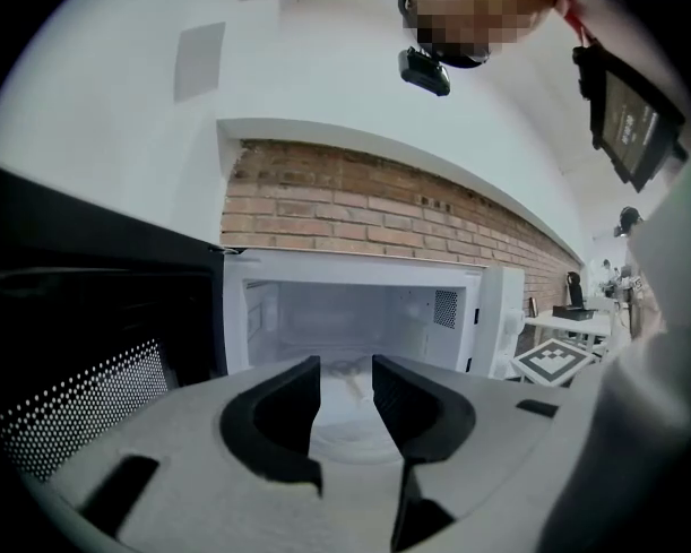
viewer distance to the plate at (350, 421) (millimeters): 191
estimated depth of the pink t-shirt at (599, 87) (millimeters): Not in the image
